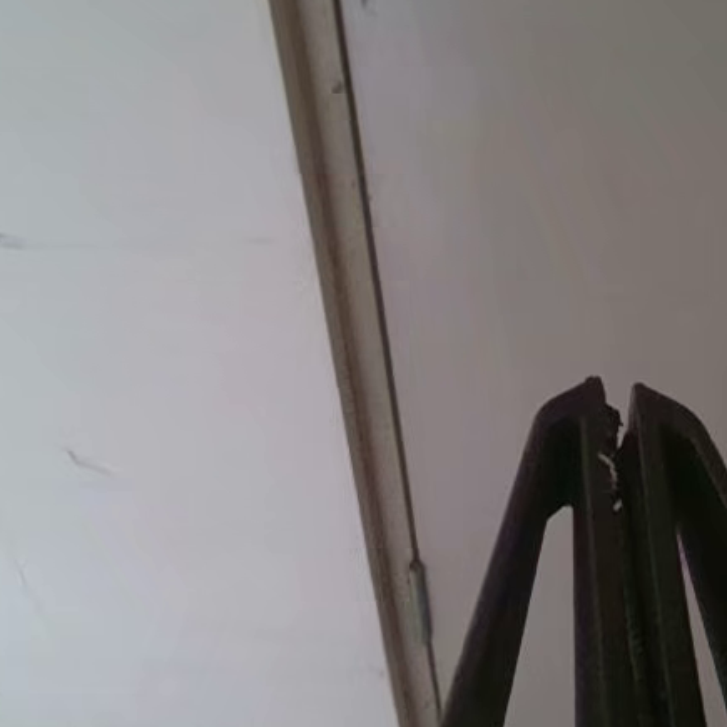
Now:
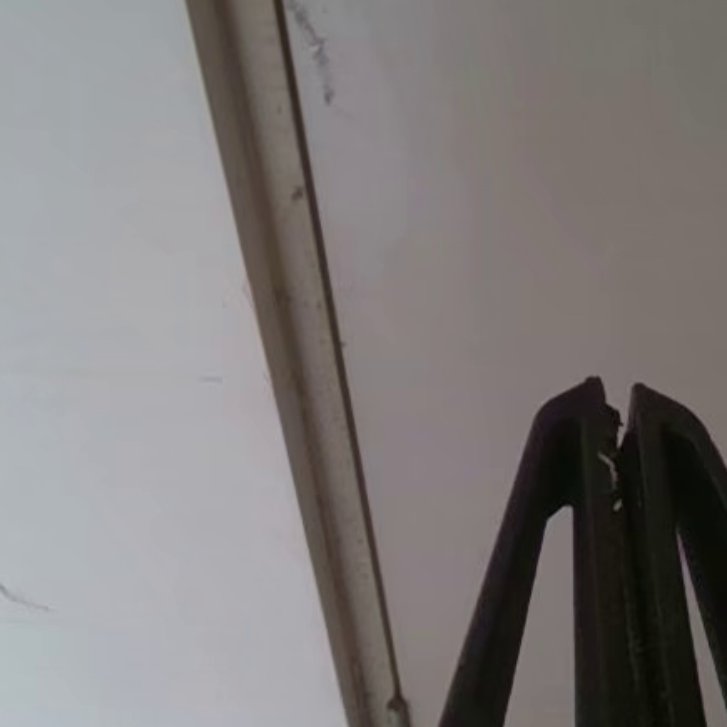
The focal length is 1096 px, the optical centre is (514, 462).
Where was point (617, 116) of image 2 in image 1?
[601, 14]
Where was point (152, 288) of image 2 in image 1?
[216, 167]
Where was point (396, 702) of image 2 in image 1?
[415, 565]
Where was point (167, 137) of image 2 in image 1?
[233, 33]
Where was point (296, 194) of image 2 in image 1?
[336, 87]
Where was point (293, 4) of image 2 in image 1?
out of view
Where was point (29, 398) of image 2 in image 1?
[106, 271]
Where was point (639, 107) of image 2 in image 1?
[619, 6]
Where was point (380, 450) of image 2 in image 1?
[403, 320]
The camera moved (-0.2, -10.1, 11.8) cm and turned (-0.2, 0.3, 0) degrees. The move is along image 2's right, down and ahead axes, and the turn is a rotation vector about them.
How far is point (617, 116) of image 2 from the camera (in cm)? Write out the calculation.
In image 1: (601, 14)
Lens distortion: small
Corrected for the turn = (601, 14) rotated by (0.2, -0.3, 0) degrees = (595, 10)
Parallax in y = 10 − 116 = -106 px
Pixels from centre = 10 − 462 = -452 px
Depth = (focal length × move down − pixels from centre × move ahead) / parallax = (1096 × (-10.1) − (-452) × 11.8) / (-106) = (-11069.6 − (-5333.6)) / (-106) = -5736 / (-106) = 54.1 cm
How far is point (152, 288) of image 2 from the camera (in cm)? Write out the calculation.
In image 1: (216, 167)
Lens distortion: small
Corrected for the turn = (216, 167) rotated by (0.2, -0.3, 0) degrees = (210, 162)
Parallax in y = 162 − 288 = -126 px
Pixels from centre = 162 − 462 = -300 px
Depth = (focal length × move down − pixels from centre × move ahead) / parallax = (1096 × (-10.1) − (-300) × 11.8) / (-126) = (-11069.6 − (-3540)) / (-126) = -7529.6 / (-126) = 59.8 cm
